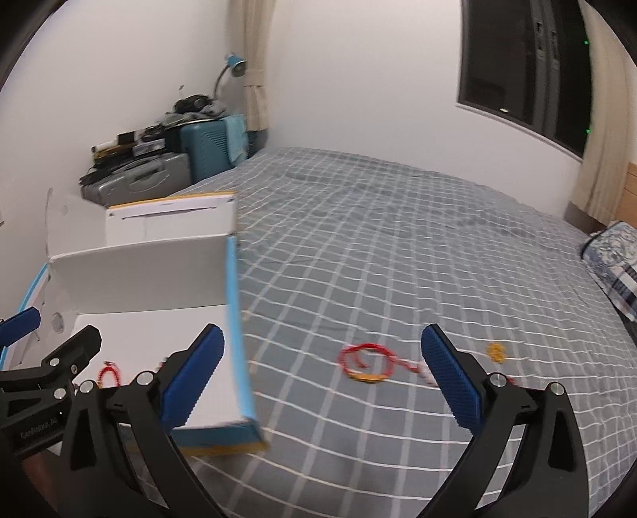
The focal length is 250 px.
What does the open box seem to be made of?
Cardboard

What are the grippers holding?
Nothing

How far is it from the bed @ <398, 247> over to the white box @ <139, 255>? Reply in plain English.
Just about 53.2 cm.

Range to the spot at pixel <267, 342>? Reply in plain English.
Close to 30.5 cm.

What's the range from the camera to the spot at pixel <202, 249>? Reply in plain English.
Roughly 29.0 cm.

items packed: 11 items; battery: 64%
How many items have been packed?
11 items have been packed.

checking depth order, the white box @ <139, 255> or the bed @ <398, 247> nearer the camera? Reply in plain English.
The nearer one is the white box.

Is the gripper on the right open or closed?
The gripper on the right is open.

